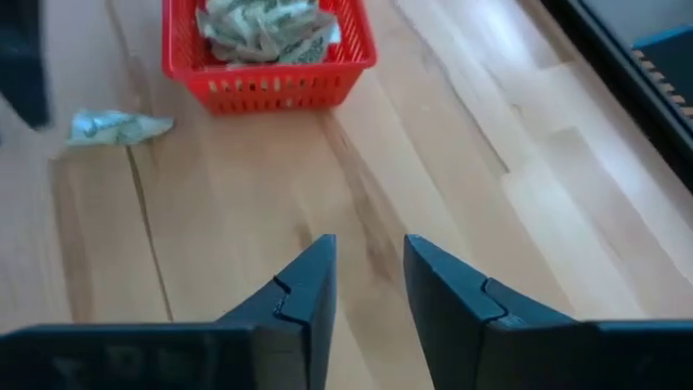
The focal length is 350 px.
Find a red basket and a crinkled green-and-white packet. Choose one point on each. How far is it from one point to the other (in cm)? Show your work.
Red basket: pixel (263, 87), depth: about 20.1 cm
Crinkled green-and-white packet: pixel (102, 128), depth: about 21.2 cm
Difference across the image: about 10.3 cm
Depth difference = 21.2 - 20.1 = 1.1 cm
Total distance = sqrt(difference across the image^2 + depth difference^2) = sqrt(10.3^2 + 1.1^2) = 10.4 cm
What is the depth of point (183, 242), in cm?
20.0
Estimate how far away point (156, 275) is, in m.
0.191
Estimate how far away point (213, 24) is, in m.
0.220
